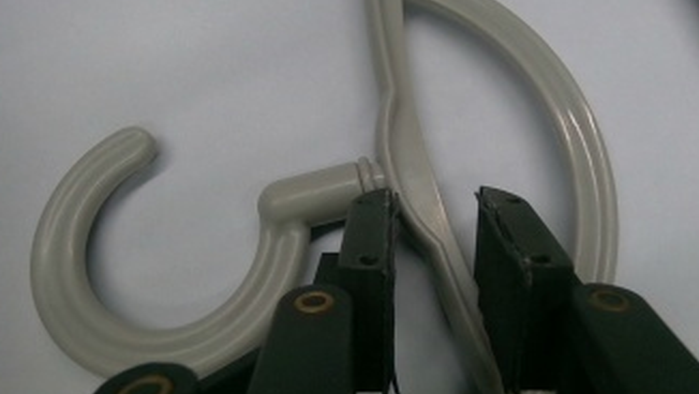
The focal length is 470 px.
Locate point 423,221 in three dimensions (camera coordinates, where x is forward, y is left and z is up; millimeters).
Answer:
(96, -15, -5)

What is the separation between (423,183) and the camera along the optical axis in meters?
0.102

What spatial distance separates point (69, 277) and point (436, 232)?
0.091 metres

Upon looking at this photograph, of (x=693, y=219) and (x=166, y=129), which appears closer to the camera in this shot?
(x=693, y=219)

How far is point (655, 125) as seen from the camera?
0.372 feet

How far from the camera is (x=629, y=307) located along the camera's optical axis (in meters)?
0.063

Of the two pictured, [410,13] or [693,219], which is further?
[410,13]

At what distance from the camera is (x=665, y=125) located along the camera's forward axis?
11.3 cm

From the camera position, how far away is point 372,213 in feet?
0.286

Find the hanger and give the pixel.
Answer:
[575, 135]

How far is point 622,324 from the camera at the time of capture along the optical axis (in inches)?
2.35

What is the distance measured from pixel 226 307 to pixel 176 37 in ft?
0.264

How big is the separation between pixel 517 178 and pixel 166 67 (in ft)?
0.333

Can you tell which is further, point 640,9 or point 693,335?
point 640,9

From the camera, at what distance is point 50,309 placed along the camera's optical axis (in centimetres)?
11.7

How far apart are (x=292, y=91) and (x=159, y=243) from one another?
0.172 feet

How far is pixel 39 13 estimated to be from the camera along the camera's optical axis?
147mm

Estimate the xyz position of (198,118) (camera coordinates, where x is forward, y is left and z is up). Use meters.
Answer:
(0.130, 0.041, 0.021)
